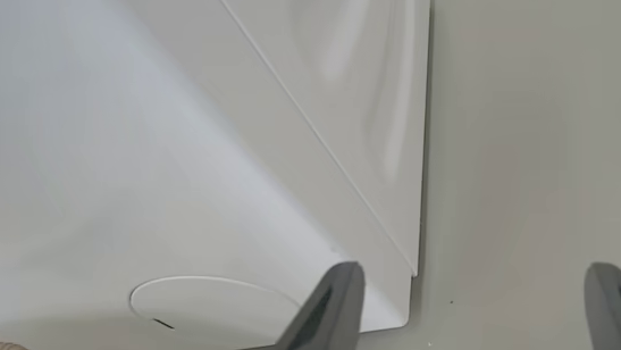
If you stretched a string from the spot at pixel (x=554, y=302) straight to the spot at pixel (x=129, y=53), how long would it be, in millimeters? A rough figure will do. Use a full sentence.
Answer:
The real-world distance between the spot at pixel (x=554, y=302) and the spot at pixel (x=129, y=53) is approximately 284 mm.
How far from the camera would you say the spot at pixel (x=70, y=164) is, in millimeters? A rough figure will do. Use a full sentence.
Answer:
The scene depth at the spot at pixel (x=70, y=164) is 266 mm.
From the camera, how far is the spot at pixel (x=3, y=106), in millimeters? A rough figure will do. Use a full sentence.
Answer:
The distance between the lens and the spot at pixel (x=3, y=106) is 240 mm.
The spot at pixel (x=554, y=302): more than 690 mm from the lens or not?
Answer:
no
Which of the spot at pixel (x=582, y=14) and the spot at pixel (x=129, y=53) is at the front, depth-wise? Use a full sentence.
Answer:
Depth-wise, of the spot at pixel (x=582, y=14) and the spot at pixel (x=129, y=53), the nearer is the spot at pixel (x=129, y=53).
